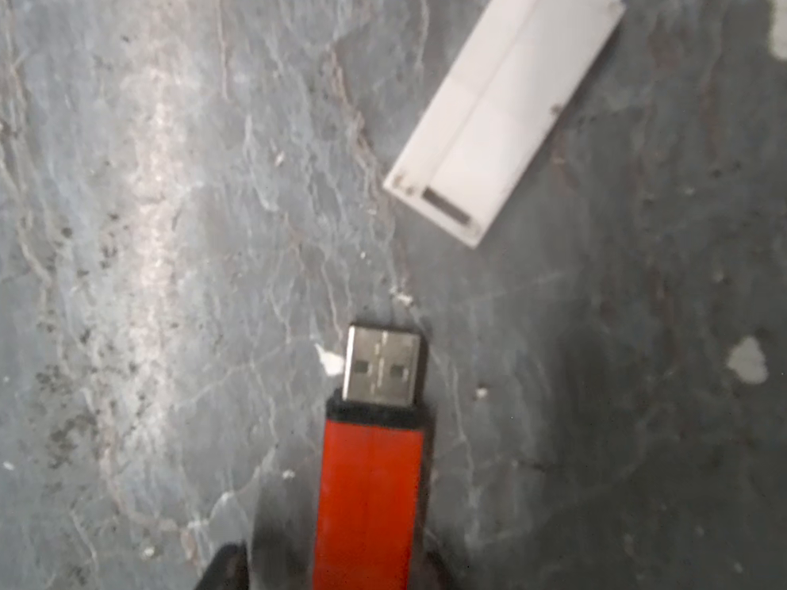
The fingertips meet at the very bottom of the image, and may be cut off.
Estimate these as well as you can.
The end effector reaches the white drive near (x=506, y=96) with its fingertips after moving 3 centimetres right, 7 centimetres up and 2 centimetres forward.
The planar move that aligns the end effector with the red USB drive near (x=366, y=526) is 0 centimetres right and 1 centimetre up.
